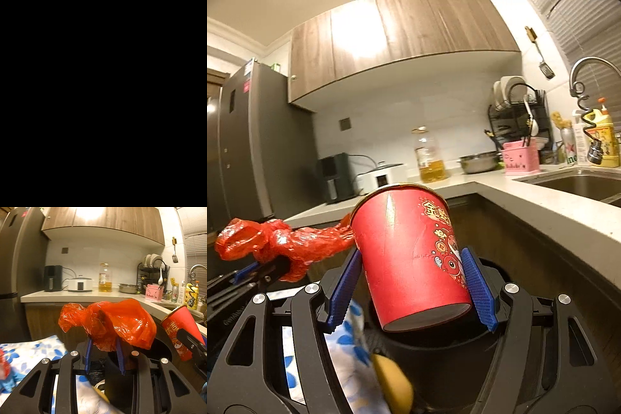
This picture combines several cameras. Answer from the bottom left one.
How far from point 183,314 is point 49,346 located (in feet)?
1.524

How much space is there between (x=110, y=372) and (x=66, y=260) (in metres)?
1.309

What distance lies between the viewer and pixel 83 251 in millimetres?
1123

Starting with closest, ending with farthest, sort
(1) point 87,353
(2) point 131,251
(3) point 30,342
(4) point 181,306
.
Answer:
(1) point 87,353
(4) point 181,306
(3) point 30,342
(2) point 131,251

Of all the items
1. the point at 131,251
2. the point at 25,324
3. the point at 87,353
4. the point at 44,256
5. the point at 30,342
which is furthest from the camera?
the point at 131,251

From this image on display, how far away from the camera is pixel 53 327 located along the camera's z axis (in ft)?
2.546

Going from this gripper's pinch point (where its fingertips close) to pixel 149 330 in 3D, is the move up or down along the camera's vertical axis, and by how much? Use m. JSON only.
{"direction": "up", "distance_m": 0.020}

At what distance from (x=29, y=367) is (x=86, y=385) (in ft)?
0.666

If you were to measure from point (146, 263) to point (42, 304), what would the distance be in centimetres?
121.1

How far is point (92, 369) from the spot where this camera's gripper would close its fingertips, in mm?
818

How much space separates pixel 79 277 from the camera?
1026 mm

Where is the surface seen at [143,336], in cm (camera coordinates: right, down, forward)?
(3.1, 2.1, 7.1)

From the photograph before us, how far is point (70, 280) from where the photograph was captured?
952 mm

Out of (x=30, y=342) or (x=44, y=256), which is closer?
(x=30, y=342)

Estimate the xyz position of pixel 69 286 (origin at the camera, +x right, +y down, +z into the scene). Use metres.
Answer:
(-0.361, -0.251, 0.974)

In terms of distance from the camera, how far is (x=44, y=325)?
2.477 feet

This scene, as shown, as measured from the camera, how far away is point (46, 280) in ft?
2.971

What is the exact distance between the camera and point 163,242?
89.2cm

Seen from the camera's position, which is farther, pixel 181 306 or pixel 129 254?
pixel 129 254

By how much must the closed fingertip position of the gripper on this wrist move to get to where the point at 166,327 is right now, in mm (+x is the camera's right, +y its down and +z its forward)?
(101, -9, 5)

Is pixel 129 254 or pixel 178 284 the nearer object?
pixel 178 284

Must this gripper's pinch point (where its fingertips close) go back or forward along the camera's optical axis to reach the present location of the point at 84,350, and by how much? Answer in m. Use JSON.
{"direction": "back", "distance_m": 0.048}

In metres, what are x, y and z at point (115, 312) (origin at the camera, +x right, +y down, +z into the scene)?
(0.010, 0.002, 0.087)

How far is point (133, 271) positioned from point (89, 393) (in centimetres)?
144.8

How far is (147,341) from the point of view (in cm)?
7.0

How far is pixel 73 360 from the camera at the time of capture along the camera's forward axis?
0.221 ft

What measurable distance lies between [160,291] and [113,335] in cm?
79.2
